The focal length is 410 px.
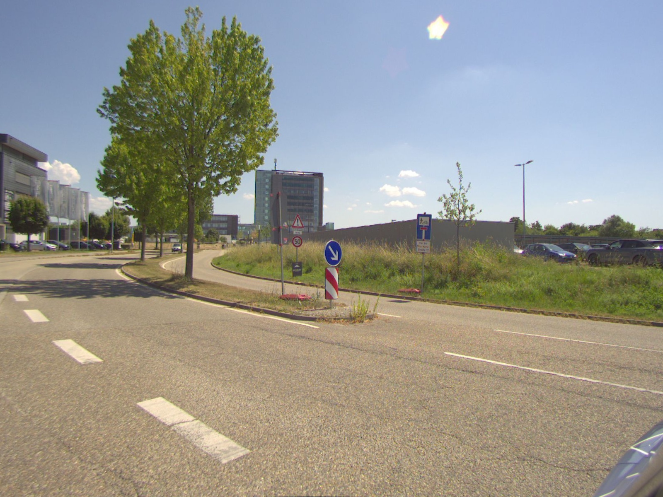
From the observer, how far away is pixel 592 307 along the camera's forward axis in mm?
12254

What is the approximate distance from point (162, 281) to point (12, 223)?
32948mm

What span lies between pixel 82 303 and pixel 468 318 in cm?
929

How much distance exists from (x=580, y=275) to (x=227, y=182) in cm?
1251

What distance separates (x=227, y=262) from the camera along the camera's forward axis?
32806 mm

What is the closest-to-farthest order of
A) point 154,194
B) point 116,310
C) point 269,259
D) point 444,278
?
point 116,310 → point 444,278 → point 154,194 → point 269,259

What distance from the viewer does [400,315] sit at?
411 inches

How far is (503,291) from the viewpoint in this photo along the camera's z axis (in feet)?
46.7

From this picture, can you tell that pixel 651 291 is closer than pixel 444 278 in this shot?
Yes

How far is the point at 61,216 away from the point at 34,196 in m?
7.14

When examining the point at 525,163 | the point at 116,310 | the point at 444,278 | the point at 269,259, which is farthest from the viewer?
the point at 525,163

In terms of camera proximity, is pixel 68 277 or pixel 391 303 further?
pixel 68 277

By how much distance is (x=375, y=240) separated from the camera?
91.3ft

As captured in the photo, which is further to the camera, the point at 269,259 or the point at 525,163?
the point at 525,163

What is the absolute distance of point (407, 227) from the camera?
2310 centimetres

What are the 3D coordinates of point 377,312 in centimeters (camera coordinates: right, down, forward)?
(110, 149, 1003)

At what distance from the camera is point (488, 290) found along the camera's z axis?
48.3ft

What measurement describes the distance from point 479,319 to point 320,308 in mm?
3939

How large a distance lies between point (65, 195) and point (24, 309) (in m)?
48.6

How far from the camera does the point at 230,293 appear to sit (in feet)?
41.2

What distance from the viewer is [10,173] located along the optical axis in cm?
7451

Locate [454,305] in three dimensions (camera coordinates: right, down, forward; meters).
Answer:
(3.94, 1.74, 13.38)

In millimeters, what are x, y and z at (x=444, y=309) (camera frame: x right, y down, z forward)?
(3249, 1698, 12063)
